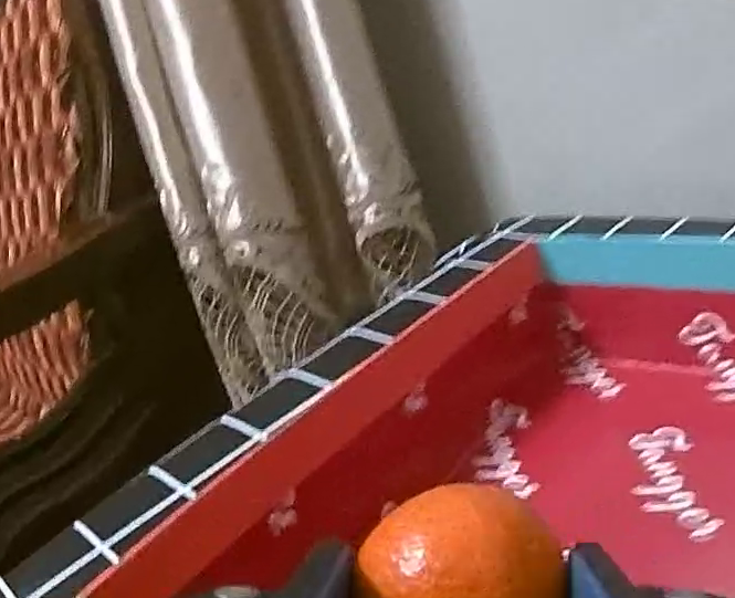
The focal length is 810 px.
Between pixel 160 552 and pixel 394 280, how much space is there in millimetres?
455

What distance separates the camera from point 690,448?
10.71 inches

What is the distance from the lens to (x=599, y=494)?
0.27 m

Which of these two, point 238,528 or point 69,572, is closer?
point 238,528

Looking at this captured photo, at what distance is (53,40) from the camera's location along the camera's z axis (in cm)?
77.7

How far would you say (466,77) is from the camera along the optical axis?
24.80 inches

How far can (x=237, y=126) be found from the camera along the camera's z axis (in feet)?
2.02

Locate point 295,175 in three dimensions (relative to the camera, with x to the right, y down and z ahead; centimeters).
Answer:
(-5.8, -9.8, 64.7)

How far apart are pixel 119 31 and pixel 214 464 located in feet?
1.32

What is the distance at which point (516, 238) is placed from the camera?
1.759ft

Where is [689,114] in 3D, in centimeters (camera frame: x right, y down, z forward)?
(20.7, -12.4, 50.0)

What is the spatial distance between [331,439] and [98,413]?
0.57 m

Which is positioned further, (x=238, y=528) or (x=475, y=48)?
(x=475, y=48)

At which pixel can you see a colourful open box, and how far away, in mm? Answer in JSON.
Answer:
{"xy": [314, 455], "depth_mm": 264}

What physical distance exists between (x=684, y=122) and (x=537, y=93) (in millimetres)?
121

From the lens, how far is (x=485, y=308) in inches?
12.78

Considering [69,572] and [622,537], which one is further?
[69,572]

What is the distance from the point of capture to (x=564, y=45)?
0.55 meters
